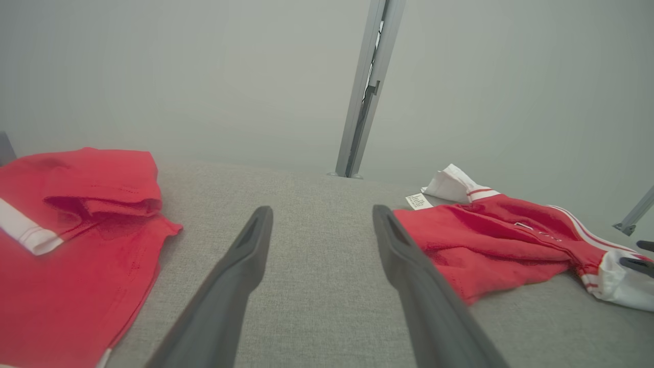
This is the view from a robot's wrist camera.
The distance from the camera to the spot at pixel (119,261) is 19.3 cm.
The front-to-back separation from the spot at pixel (285,347) back to the spot at pixel (508,17) is 37.8 cm.
Taking depth into account, the spot at pixel (384,339) and the spot at pixel (385,217) are 14.1 cm apart.
Comparing the spot at pixel (144,139) and the spot at pixel (385,217), the smaller distance from the camera belongs to the spot at pixel (385,217).
